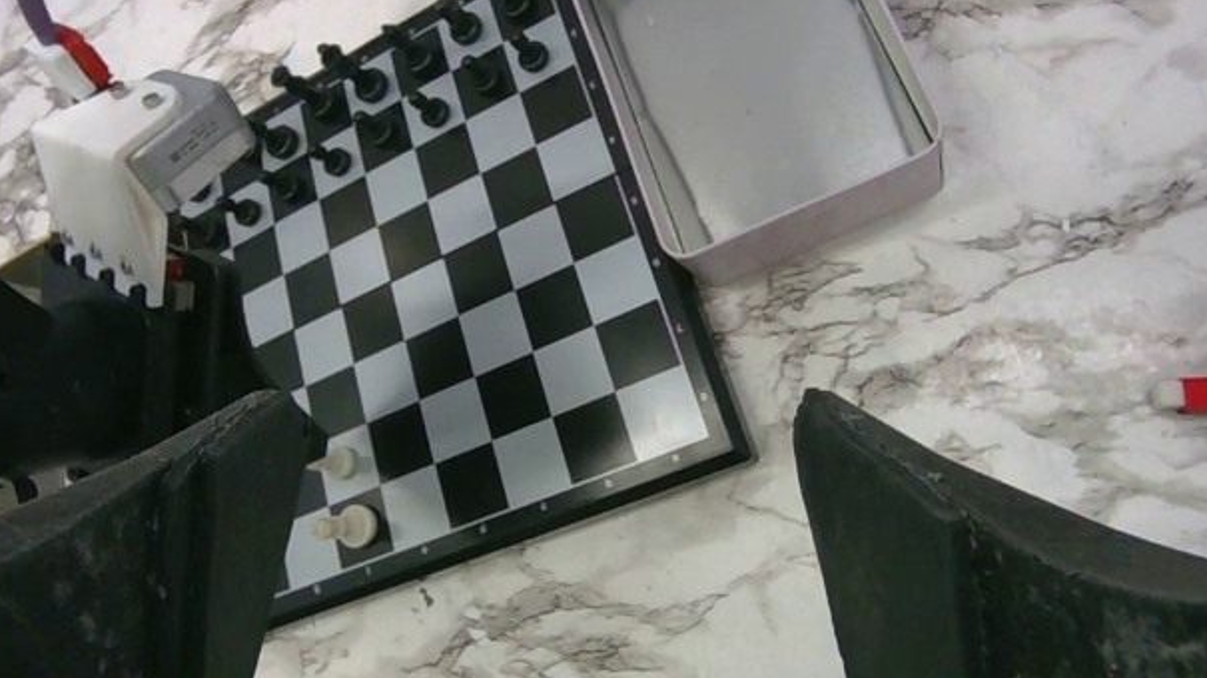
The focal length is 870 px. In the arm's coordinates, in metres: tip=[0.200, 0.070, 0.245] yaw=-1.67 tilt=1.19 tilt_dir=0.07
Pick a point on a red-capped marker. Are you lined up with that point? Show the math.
Red-capped marker: pixel (1196, 395)
Going straight down, the gripper lands at: (798, 490)
Error right in the image ≈ 0.140 m
Error up in the image ≈ 0.025 m
Image right, in the arm's axes = (cos(yaw), sin(yaw)) = (cos(-1.67), sin(-1.67)) = (-0.099, -0.995)
Image up, in the arm's axes = (-sin(yaw), cos(yaw)) = (0.995, -0.099)
Move = error right · image right + error up · image up = 0.140 · (-0.099, -0.995) + 0.025 · (0.995, -0.099) = (0.011, -0.142) m
Goal = tip + move = (0.200, 0.070) + (0.011, -0.142) = (0.211, -0.072) m
Distance to move = √(0.011² + (-0.142)²) = 0.142 m
Lined up (within 0.02 m)? 0.142 ≥ 0.02, so no
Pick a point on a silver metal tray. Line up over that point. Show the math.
Silver metal tray: pixel (779, 126)
Going straight down, the gripper lands at: (798, 490)
Error right in the image ≈ 0.006 m, after correcting for the viewing angle (in raw pixels, the point is left of the landing spot)
Error up in the image ≈ 0.157 m
Image right, in the arm's axes = (cos(yaw), sin(yaw)) = (cos(-1.67), sin(-1.67)) = (-0.099, -0.995)
Image up, in the arm's axes = (-sin(yaw), cos(yaw)) = (0.995, -0.099)
Move = error right · image right + error up · image up = 0.006 · (-0.099, -0.995) + 0.157 · (0.995, -0.099) = (0.156, -0.022) m
Goal = tip + move = (0.200, 0.070) + (0.156, -0.022) = (0.356, 0.048) m
Distance to move = √(0.156² + (-0.022)²) = 0.158 m
Lined up already (within 0.02 m)? 0.158 ≥ 0.02, so no
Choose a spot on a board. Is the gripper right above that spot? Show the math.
Board: pixel (479, 336)
Going straight down, the gripper lands at: (798, 490)
Error right in the image ≈ -0.138 m
Error up in the image ≈ 0.075 m
Image right, in the arm's axes = (cos(yaw), sin(yaw)) = (cos(-1.67), sin(-1.67)) = (-0.099, -0.995)
Image up, in the arm's axes = (-sin(yaw), cos(yaw)) = (0.995, -0.099)
Move = error right · image right + error up · image up = -0.138 · (-0.099, -0.995) + 0.075 · (0.995, -0.099) = (0.088, 0.130) m
Goal = tip + move = (0.200, 0.070) + (0.088, 0.130) = (0.288, 0.200) m
Distance to move = √(0.088² + 0.130²) = 0.157 m
Lined up (within 0.02 m)? 0.157 ≥ 0.02, so no
